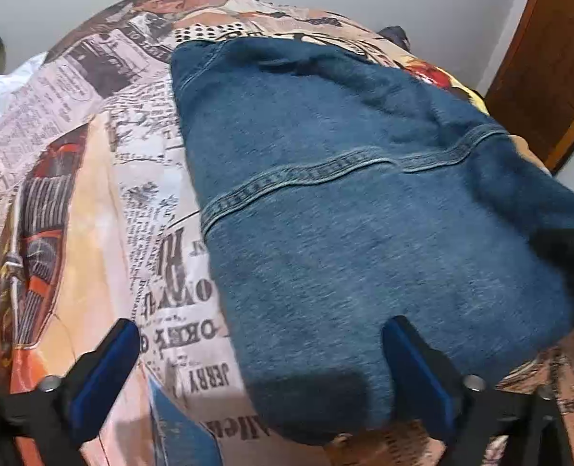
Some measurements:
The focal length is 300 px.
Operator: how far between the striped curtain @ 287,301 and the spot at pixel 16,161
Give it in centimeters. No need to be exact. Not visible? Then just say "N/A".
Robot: N/A
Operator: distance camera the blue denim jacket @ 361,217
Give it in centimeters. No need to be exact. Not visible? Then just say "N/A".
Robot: I'd estimate 13 centimeters.
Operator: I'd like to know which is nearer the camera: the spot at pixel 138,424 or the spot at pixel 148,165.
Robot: The spot at pixel 138,424 is closer to the camera.
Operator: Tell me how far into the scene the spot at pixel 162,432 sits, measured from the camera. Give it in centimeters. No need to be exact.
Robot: 15 centimeters or so.
